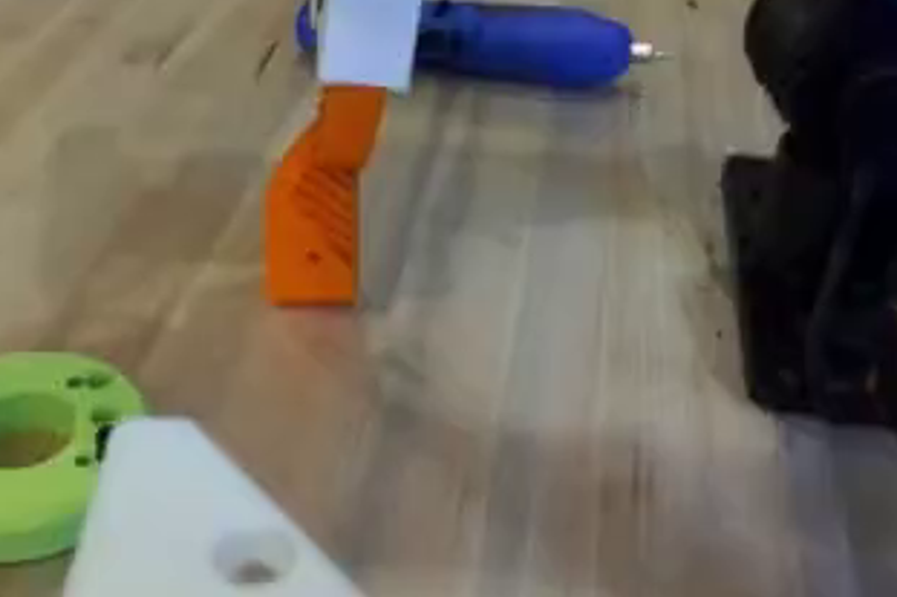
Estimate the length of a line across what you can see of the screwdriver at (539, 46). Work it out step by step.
True span ≈ 4.5 cm
Opposite edges: (534, 82), (545, 7)
Apparent span = sqrt((545 - 534)^2 + (82 - 7)^2) = 76 px
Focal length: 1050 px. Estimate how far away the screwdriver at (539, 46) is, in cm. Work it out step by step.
Distance = focal length * true span / apparent span = 1050 * 4.5 / 76 = 62.2 cm
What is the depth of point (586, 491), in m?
0.387
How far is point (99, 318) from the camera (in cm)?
44.6
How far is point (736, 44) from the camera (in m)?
0.733
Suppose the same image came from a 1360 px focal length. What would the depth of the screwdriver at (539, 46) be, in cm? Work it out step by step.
Distance = focal length * true span / apparent span = 1360 * 4.5 / 76 = 80.5 cm
